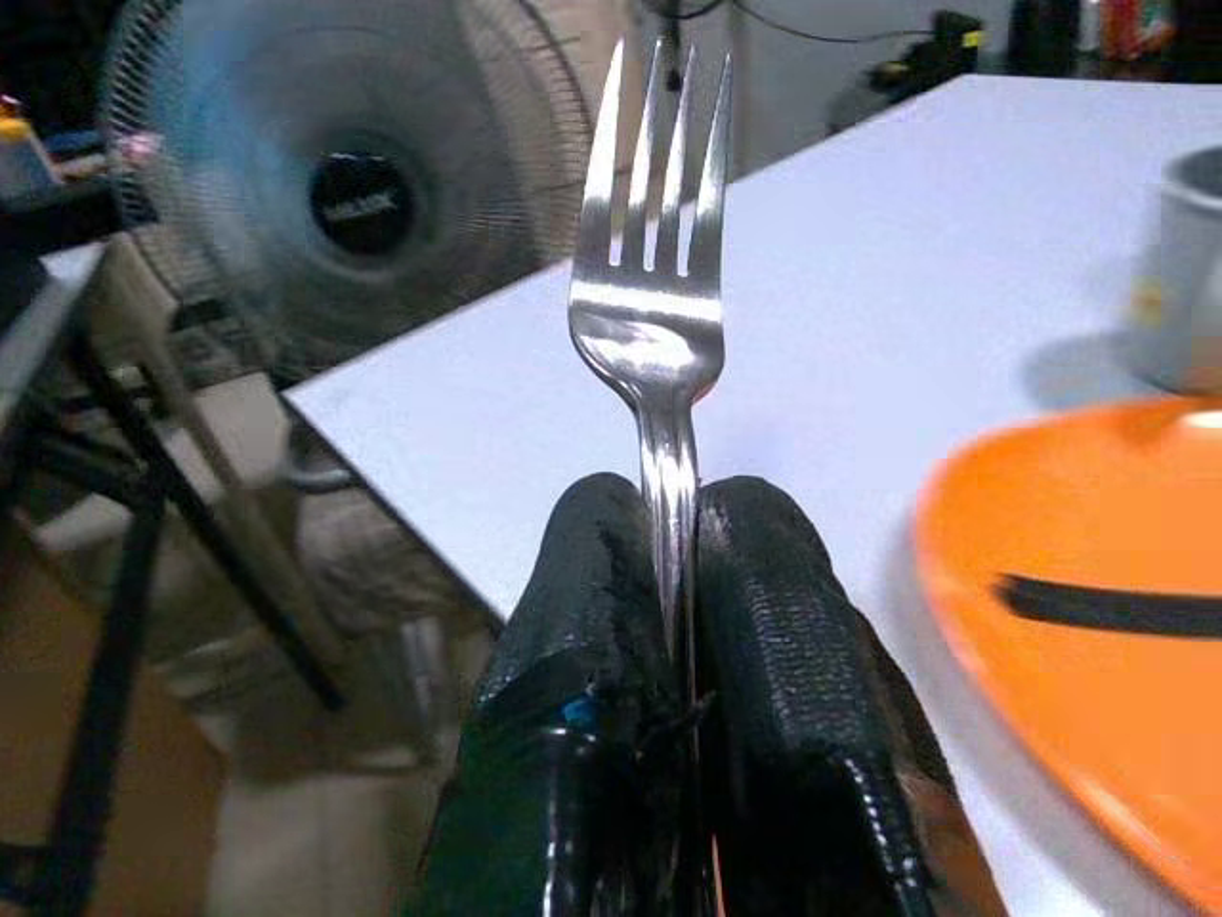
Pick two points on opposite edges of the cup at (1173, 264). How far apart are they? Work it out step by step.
True span ≈ 9.1 cm
Opposite edges: (1173, 161), (1173, 390)
Span in pixels = 390 - 161 = 229 px
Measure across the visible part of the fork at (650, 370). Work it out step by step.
True span ≈ 1.9 cm
Opposite edges: (592, 369), (718, 372)
Span in pixels = √((718 - 592)² + (372 - 369)²) = 126 px
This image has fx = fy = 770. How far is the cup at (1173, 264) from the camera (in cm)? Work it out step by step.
Distance from the camera = focal length · true span / span in pixels = 770 · 9.1 / 229 = 30.6 cm
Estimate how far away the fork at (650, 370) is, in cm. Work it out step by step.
Distance from the camera = focal length · true span / span in pixels = 770 · 1.9 / 126 = 11.6 cm
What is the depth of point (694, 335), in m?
0.122
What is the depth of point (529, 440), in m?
0.354
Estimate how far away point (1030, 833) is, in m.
0.185
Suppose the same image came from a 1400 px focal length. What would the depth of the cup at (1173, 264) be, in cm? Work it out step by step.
Distance from the camera = focal length · true span / span in pixels = 1400 · 9.1 / 229 = 55.6 cm
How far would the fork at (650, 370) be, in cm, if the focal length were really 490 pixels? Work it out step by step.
Distance from the camera = focal length · true span / span in pixels = 490 · 1.9 / 126 = 7.4 cm
